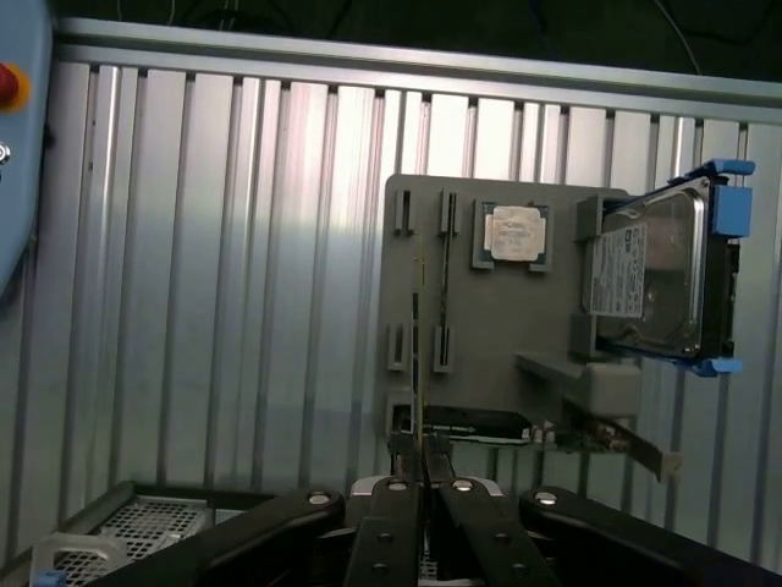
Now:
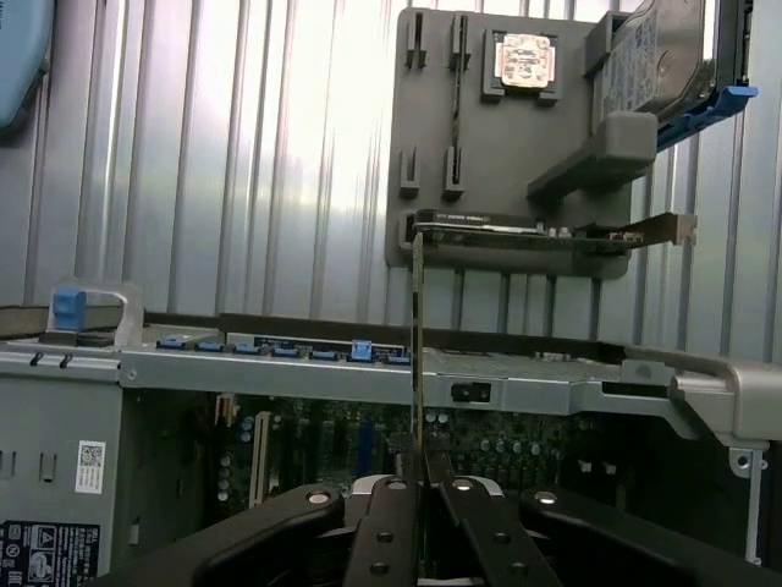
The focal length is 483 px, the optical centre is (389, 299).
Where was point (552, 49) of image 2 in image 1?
[543, 221]
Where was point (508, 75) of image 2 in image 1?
[498, 248]
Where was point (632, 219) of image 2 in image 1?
hidden
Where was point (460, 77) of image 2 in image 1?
[448, 250]
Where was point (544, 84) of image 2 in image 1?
[534, 258]
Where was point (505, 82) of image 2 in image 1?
[494, 256]
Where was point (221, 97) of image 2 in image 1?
[209, 264]
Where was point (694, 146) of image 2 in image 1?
hidden
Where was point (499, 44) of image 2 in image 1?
[488, 216]
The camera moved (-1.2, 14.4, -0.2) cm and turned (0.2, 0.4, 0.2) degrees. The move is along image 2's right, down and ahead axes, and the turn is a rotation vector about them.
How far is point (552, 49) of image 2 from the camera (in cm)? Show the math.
Same point in image 1: (543, 221)
Lens distortion: small
Corrected for the turn = (543, 221) rotated by (-0.2, -0.4, -0.2) degrees = (539, 222)
Parallax in y = 222 - 49 = 173 px
Pixels from centre = 222 - 299 = -77 px
Depth = (focal length * move down - pixels from centre * move ahead) / parallax = (483 * 14.4 - (-77) * (-0.2)) / 173 = (6955.2 - 15.4) / 173 = 6939.8 / 173 = 40.1 cm
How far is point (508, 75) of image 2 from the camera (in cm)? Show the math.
Same point in image 1: (498, 248)
Lens distortion: small
Corrected for the turn = (498, 248) rotated by (-0.2, -0.4, -0.2) degrees = (494, 249)
Parallax in y = 249 - 75 = 174 px
Pixels from centre = 249 - 299 = -50 px
Depth = (focal length * move down - pixels from centre * move ahead) / parallax = (483 * 14.4 - (-50) * (-0.2)) / 174 = (6955.2 - 10) / 174 = 6945.2 / 174 = 39.9 cm
